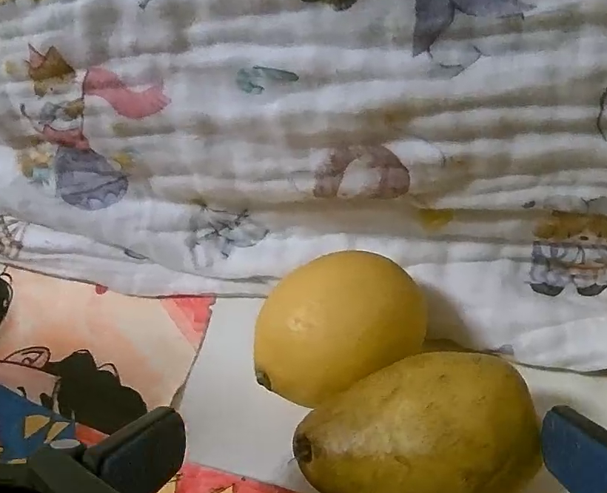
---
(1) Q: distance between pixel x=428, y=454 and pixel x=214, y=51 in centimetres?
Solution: around 15.1 centimetres
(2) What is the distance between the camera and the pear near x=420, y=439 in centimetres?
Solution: around 13.5 centimetres
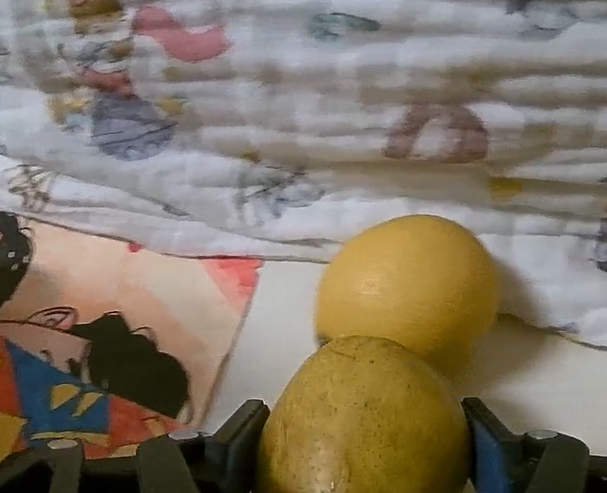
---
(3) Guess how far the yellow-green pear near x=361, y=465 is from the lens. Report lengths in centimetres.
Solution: around 10.1 centimetres
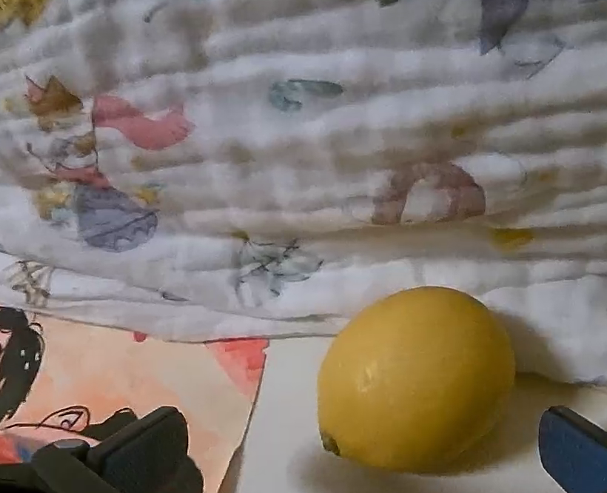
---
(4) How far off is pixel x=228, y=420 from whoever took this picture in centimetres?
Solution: around 19.9 centimetres
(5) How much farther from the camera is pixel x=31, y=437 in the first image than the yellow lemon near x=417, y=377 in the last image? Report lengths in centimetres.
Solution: 4.5 centimetres
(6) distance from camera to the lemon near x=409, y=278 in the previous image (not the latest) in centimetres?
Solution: around 16.3 centimetres
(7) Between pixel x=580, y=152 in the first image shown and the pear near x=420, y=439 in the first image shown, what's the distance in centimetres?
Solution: around 11.0 centimetres
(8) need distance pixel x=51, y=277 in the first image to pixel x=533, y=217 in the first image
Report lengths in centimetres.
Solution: around 23.0 centimetres
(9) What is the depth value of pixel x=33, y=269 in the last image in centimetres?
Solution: around 24.6 centimetres
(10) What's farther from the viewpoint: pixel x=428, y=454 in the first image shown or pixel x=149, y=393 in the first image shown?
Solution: pixel x=149, y=393 in the first image shown
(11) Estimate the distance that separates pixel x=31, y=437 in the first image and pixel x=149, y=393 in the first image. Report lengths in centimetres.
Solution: around 5.3 centimetres
